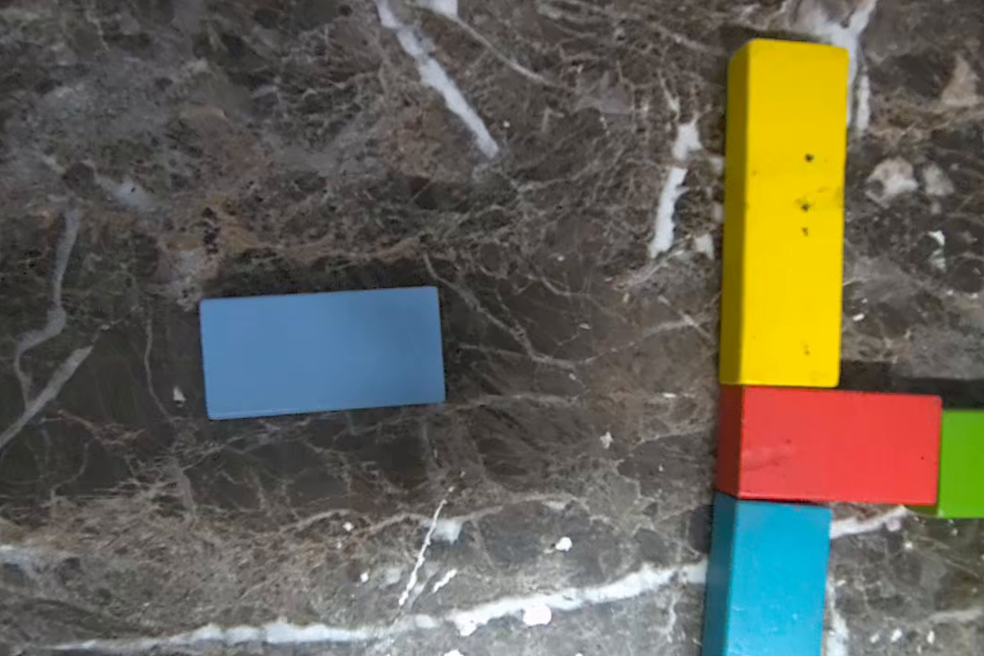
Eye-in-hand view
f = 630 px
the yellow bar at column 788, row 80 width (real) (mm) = 32
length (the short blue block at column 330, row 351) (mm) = 60
